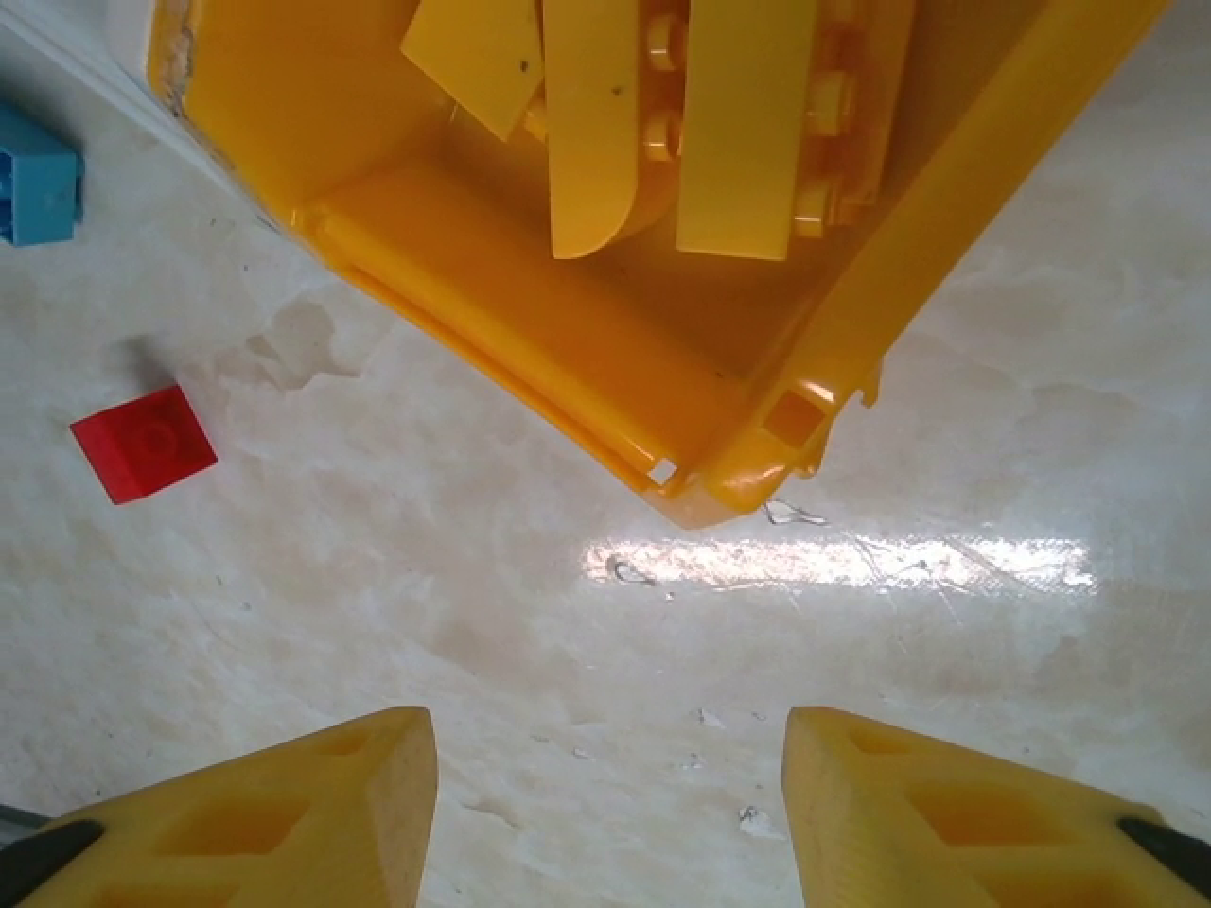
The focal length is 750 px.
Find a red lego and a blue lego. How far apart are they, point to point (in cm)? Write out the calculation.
Red lego: pixel (144, 443), depth ≈ 25.7 cm
Blue lego: pixel (35, 174), depth ≈ 23.0 cm
Offset in the image plane ≈ 8.5 cm
Depth offset = 25.7 - 23.0 = 2.7 cm
Straight-line distance = sqrt(offset in the image plane^2 + depth offset^2) = sqrt(8.5^2 + 2.7^2) = 8.9 cm
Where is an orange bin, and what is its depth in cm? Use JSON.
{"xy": [511, 305], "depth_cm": 16.2}
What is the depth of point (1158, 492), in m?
0.159
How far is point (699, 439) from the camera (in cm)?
15.9
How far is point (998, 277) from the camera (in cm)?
15.5
